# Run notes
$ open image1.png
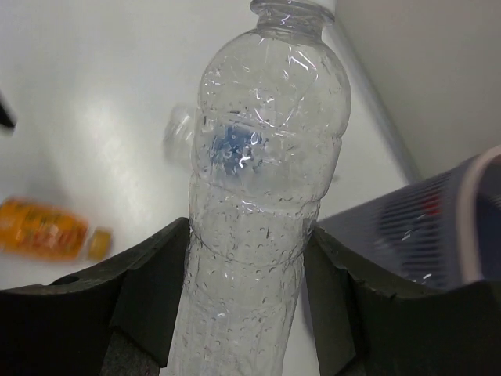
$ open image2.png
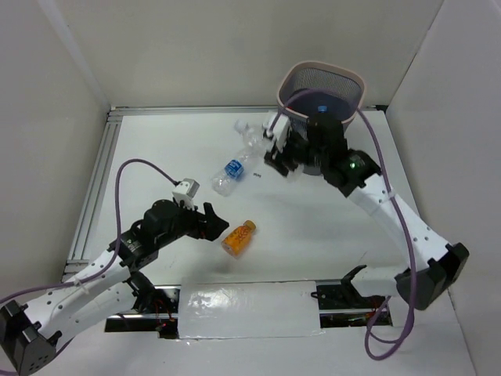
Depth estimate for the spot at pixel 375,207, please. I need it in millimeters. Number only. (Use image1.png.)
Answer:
333
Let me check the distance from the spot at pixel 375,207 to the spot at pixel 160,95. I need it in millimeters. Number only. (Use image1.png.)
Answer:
342
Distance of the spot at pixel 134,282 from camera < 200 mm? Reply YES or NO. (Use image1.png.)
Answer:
YES
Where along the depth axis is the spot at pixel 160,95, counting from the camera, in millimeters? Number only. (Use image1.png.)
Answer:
461
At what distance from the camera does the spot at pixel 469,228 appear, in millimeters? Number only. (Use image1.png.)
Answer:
213
